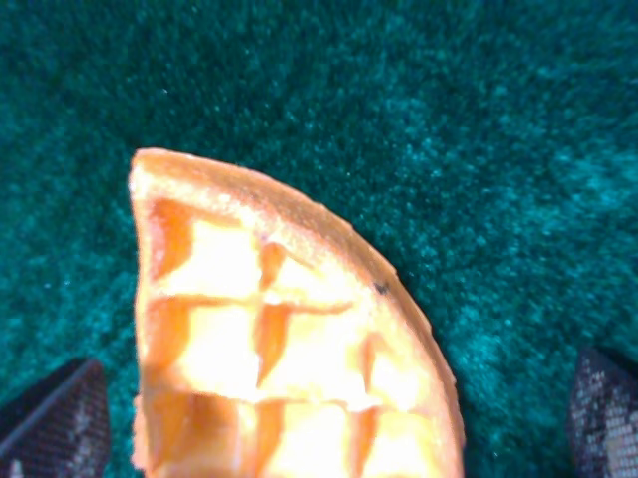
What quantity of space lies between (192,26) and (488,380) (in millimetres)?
126

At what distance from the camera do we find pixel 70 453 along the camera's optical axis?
0.311 feet

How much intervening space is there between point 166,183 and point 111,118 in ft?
0.15

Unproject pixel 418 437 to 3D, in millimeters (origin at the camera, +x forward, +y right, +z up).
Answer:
(143, 23, -46)

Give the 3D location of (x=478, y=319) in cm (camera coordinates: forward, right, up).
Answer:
(17.2, 4.4, -2.3)

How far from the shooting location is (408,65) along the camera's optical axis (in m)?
0.16

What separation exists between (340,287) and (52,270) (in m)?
0.09

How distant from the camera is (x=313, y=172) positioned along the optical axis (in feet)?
0.54

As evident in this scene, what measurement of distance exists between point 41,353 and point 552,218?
5.79 inches

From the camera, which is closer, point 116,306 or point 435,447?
point 435,447

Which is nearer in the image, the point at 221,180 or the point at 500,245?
the point at 221,180

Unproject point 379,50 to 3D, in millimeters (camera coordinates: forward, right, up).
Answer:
(159, 15, 49)

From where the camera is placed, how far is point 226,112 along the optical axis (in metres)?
0.16

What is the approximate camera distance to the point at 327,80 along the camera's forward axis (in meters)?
0.16

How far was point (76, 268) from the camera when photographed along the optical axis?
169 millimetres

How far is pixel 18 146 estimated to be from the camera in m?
0.16

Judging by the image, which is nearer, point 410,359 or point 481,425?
point 410,359

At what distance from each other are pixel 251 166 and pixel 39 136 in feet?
0.18

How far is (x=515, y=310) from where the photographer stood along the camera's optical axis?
171mm

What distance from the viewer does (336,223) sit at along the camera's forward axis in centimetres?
14.5

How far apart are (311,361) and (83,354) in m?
0.07
